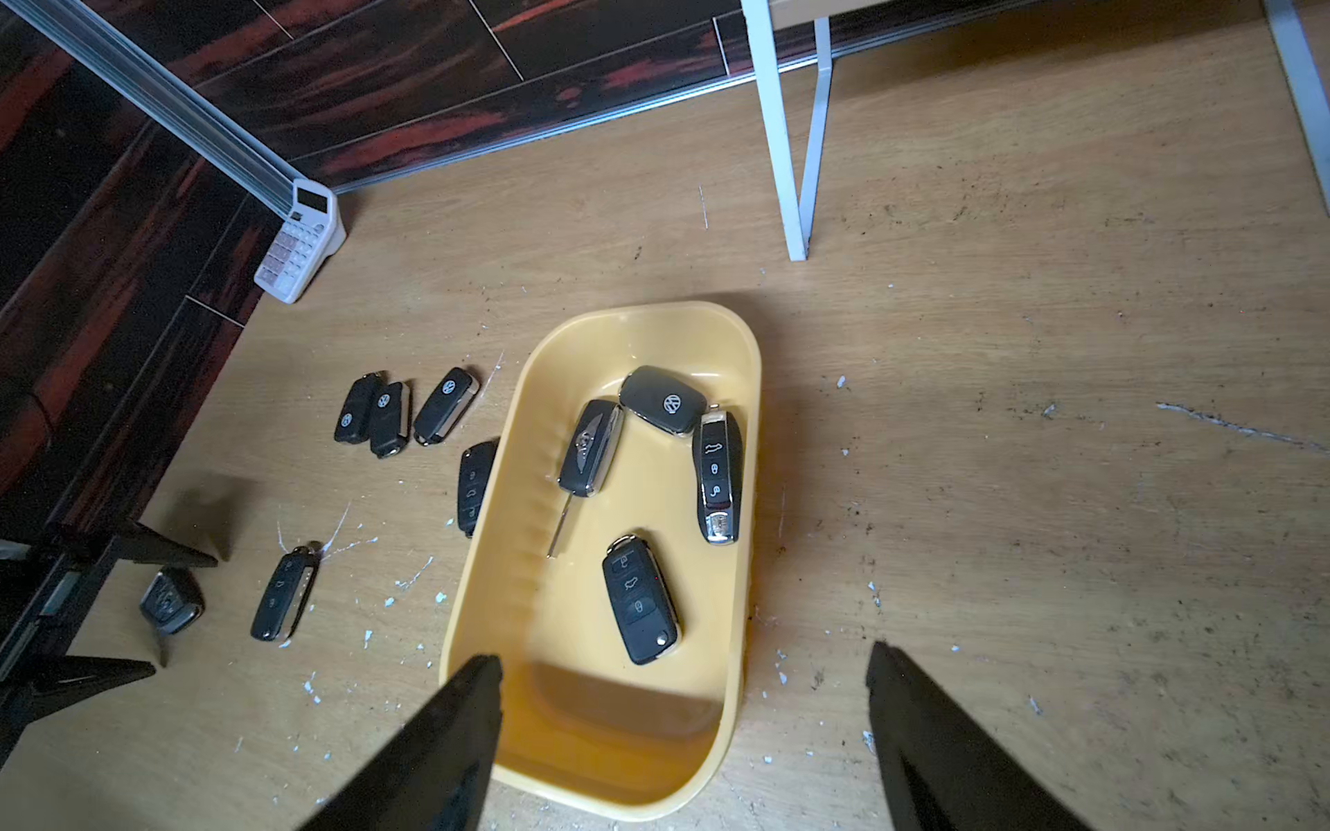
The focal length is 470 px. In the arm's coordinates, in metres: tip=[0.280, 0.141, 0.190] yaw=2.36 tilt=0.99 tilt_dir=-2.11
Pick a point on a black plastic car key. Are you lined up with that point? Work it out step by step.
Black plastic car key: pixel (639, 595)
Spot straight below the gripper: (791, 675)
Offset right in the image ~ -0.082 m
Offset up in the image ~ 0.038 m
Image right, in the arm's axes = (cos(yaw), sin(yaw)) = (cos(2.36), sin(2.36)) = (-0.710, 0.704)
Image up, in the arm's axes = (-sin(yaw), cos(yaw)) = (-0.704, -0.710)
Move = offset right * image right + offset up * image up = -0.082 * (-0.710, 0.704) + 0.038 * (-0.704, -0.710) = (0.031, -0.085) m
Target = tip + move = (0.280, 0.141) + (0.031, -0.085) = (0.311, 0.056) m
Length of the move = sqrt(0.031**2 + (-0.085)**2) = 0.090 m
Lined up (within 0.02 m)? 0.090 >= 0.02, so no
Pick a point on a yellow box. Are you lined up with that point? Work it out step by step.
Yellow box: pixel (616, 734)
Spot straight below the gripper: (791, 675)
Offset right in the image ~ -0.101 m
Offset up in the image ~ -0.029 m
Image right, in the arm's axes = (cos(yaw), sin(yaw)) = (cos(2.36), sin(2.36)) = (-0.710, 0.704)
Image up, in the arm's axes = (-sin(yaw), cos(yaw)) = (-0.704, -0.710)
Move = offset right * image right + offset up * image up = -0.101 * (-0.710, 0.704) + (-0.029) * (-0.704, -0.710) = (0.092, -0.051) m
Target = tip + move = (0.280, 0.141) + (0.092, -0.051) = (0.372, 0.090) m
Length of the move = sqrt(0.092**2 + (-0.051)**2) = 0.105 m
Lined up (within 0.02 m)? 0.105 >= 0.02, so no
